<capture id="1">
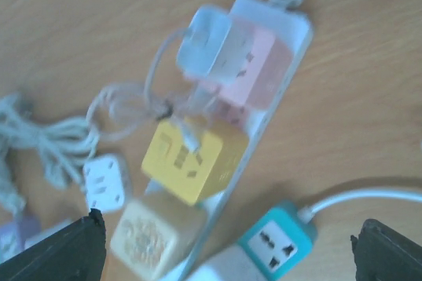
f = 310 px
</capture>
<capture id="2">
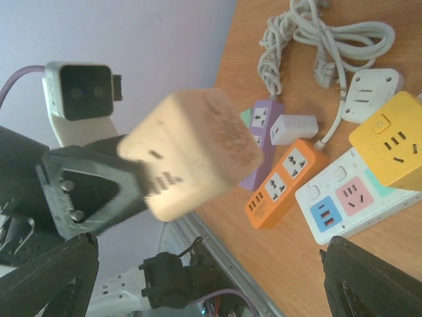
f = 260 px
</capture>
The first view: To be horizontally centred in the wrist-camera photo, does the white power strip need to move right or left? left
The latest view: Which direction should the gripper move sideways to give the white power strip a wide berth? left
